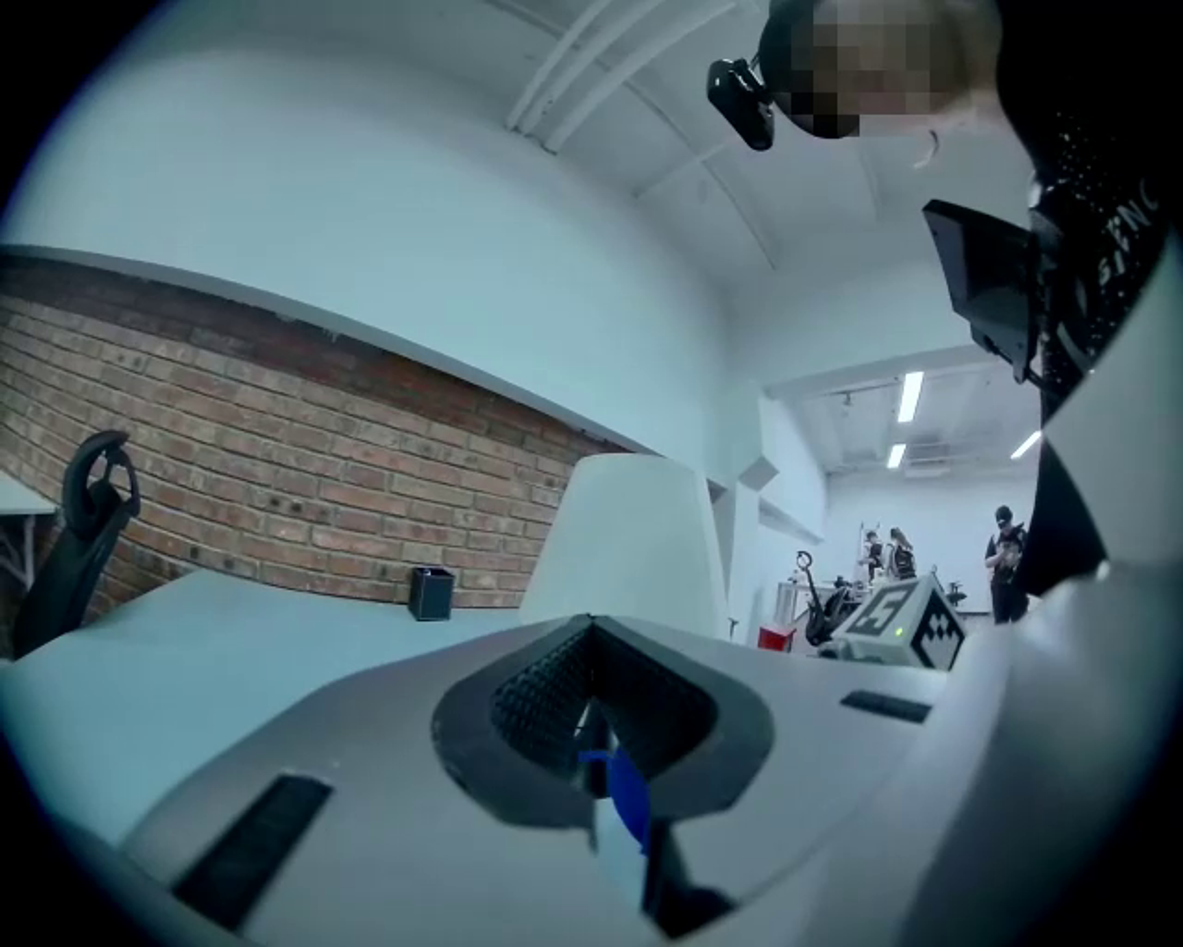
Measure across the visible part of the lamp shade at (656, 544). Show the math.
Actual span ≈ 15.5 cm
Opposite edges: (548, 536), (718, 549)
Apparent span = √((718 - 548)² + (549 - 536)²) = 170 px
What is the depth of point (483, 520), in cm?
84.2
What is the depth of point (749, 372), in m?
1.752
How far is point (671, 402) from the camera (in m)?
1.324
